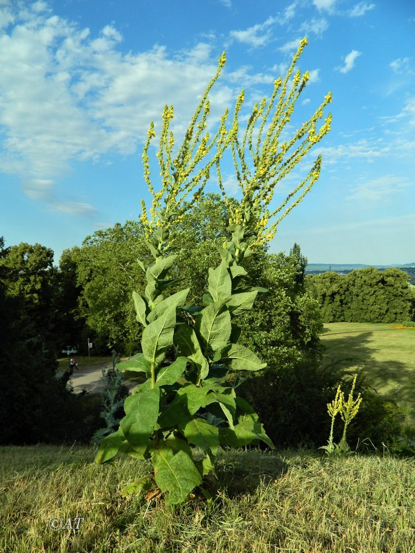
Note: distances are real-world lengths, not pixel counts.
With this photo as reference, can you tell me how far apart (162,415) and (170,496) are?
19.9 inches

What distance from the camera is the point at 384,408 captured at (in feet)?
29.3

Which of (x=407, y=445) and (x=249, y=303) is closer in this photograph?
(x=249, y=303)

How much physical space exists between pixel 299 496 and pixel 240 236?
226 cm

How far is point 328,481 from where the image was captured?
3.59 metres

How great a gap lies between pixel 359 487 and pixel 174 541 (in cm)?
186

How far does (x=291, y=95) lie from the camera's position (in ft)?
11.3

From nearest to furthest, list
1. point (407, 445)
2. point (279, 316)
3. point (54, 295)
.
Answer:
point (407, 445) → point (279, 316) → point (54, 295)

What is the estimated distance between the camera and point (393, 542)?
8.76 ft

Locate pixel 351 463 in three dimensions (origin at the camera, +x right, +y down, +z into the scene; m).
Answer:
(1.64, 2.12, 4.32)

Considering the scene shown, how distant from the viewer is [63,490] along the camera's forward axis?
3131 mm

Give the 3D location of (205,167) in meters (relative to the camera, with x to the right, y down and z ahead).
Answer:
(-0.01, -1.01, 3.54)

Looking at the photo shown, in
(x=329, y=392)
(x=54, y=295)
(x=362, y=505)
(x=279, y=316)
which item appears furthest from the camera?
(x=54, y=295)

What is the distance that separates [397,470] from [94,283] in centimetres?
2298

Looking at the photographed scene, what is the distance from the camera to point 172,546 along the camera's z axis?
2.48m

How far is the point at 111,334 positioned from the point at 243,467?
20.6 meters

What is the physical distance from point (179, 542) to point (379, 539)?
139 cm

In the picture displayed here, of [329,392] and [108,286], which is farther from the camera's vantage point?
[108,286]

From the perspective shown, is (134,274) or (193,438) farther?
(134,274)

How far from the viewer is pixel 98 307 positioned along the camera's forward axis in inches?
961

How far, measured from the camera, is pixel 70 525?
2615 mm

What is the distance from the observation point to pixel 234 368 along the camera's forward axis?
2.97 m

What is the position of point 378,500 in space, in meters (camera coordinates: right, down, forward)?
(1.47, 1.93, 3.28)
